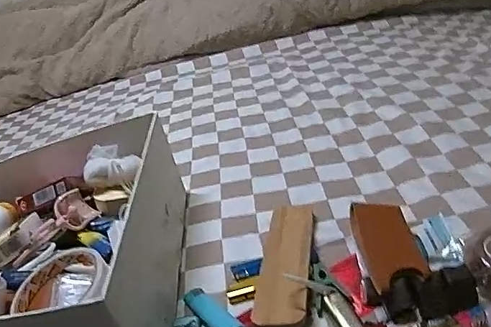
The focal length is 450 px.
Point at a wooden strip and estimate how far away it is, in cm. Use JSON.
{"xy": [281, 301], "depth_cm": 34.3}
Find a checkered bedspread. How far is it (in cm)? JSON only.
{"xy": [481, 116], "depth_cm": 51.6}
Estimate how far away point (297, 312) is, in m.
0.329
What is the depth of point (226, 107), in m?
0.746
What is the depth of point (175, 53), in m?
1.032
